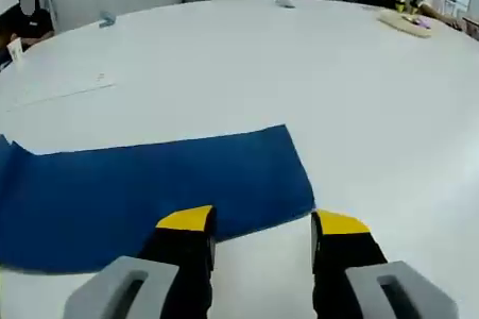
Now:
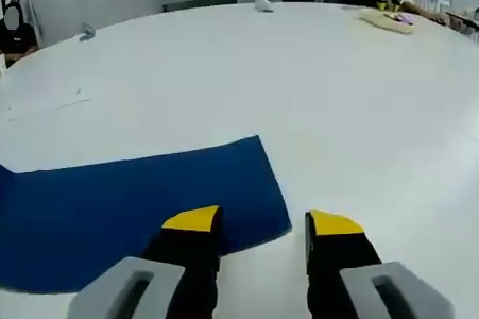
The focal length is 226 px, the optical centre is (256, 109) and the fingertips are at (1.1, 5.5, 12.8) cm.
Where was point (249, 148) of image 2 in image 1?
[275, 135]
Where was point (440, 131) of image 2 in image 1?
[450, 134]
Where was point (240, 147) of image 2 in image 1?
[267, 134]
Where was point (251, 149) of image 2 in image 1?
[277, 136]
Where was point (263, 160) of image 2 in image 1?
[290, 147]
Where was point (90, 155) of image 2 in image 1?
[112, 138]
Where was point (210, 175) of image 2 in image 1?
[233, 160]
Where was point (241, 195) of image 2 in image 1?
[261, 180]
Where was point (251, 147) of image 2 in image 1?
[278, 134]
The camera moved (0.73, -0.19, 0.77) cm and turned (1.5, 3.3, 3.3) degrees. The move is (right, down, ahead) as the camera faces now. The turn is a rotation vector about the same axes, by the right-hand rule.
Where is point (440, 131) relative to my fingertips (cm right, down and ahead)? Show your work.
Same point in image 1: (450, 134)
Lens distortion: too large to triangulate
Depth ≈ 19.8 cm
Right of the camera ≈ 21.5 cm
Down from the camera ≈ 2.6 cm
Offset = (right, down, depth) − fingertips = (21.5, 2.6, 19.8) − (1.1, 5.5, 12.8) = (20.4, -2.9, 7.0) cm
Between the fingers? no
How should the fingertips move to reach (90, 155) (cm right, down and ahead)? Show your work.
Same point in image 1: (112, 138)
Lens distortion: too large to triangulate
Depth ≈ 17.5 cm
Right of the camera ≈ -16.4 cm
Down from the camera ≈ 4.6 cm
Offset = (right, down, depth) − fingertips = (-16.4, 4.6, 17.5) − (1.1, 5.5, 12.8) = (-17.5, -0.9, 4.7) cm
Between the fingers? no
